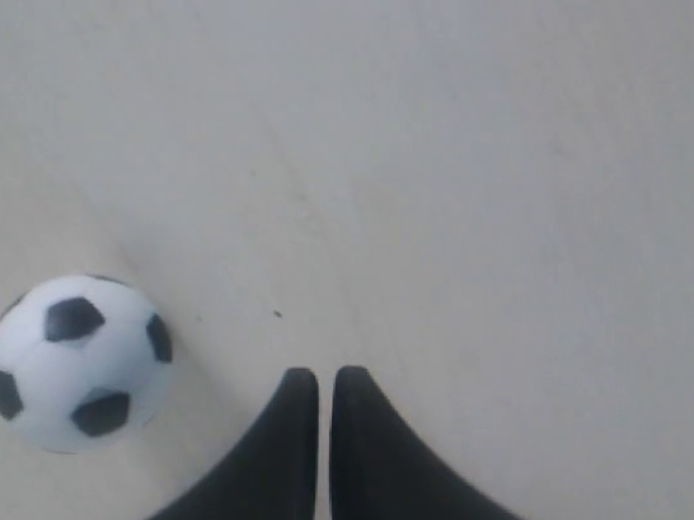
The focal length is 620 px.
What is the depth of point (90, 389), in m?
0.116
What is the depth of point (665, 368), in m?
0.135
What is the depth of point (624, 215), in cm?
12.4
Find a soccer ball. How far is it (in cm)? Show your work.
Location: (79, 362)
Endpoints: (24, 297), (135, 430)
Span in pixels = √((135 - 24)² + (430 - 297)²) = 173 px
Real span ≈ 3.3 cm
Depth = focal length · real span / span in pixels = 620 · 3.3 / 173 = 11.8 cm
